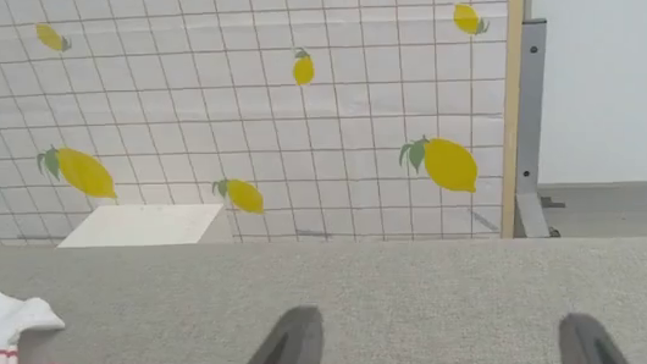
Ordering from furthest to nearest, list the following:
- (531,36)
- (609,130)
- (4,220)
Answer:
(4,220)
(609,130)
(531,36)

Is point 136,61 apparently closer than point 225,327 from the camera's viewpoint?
No

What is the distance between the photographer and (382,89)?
90.2 cm

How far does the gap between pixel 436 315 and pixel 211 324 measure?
0.138 metres

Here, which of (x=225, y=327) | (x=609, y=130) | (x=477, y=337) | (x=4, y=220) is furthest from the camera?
(x=4, y=220)

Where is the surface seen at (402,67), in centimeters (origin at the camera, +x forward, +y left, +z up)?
(88.4, -11.5, 16.1)

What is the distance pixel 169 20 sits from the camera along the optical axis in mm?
919

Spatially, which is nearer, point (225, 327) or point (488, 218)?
point (225, 327)

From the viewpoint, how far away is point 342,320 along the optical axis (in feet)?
1.186

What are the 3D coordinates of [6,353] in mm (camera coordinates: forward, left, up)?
(374, 187, -103)

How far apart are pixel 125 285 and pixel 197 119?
57.3 centimetres

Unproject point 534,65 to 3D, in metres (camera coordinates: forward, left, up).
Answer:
(0.911, -0.320, 0.178)

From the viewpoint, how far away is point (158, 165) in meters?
1.033

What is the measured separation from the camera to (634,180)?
41.68 inches

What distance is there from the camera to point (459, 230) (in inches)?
38.44

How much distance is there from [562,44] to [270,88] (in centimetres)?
47.2

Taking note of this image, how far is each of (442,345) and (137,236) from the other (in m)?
0.742

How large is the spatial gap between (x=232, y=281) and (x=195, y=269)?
0.127 ft

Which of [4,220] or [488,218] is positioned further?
[4,220]

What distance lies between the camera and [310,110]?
938mm

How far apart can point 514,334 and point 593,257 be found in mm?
111

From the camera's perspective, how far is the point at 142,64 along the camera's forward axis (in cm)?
95.8

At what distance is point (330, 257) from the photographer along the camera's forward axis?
443 mm
